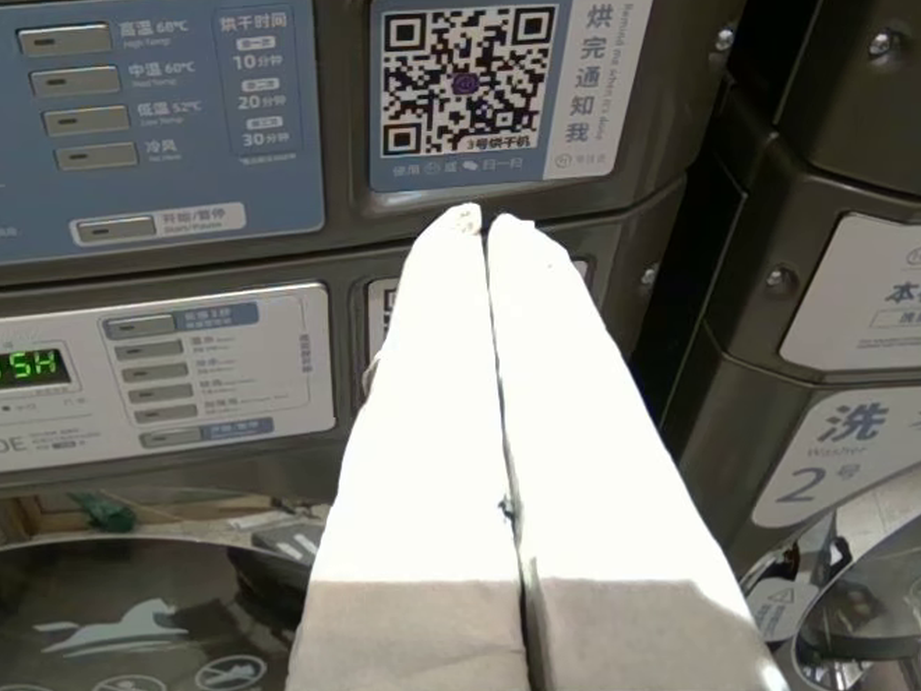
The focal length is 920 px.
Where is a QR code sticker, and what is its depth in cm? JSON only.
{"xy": [463, 55], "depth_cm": 32.7}
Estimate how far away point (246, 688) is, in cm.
72.6
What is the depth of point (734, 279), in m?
0.498
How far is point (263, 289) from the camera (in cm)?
38.7
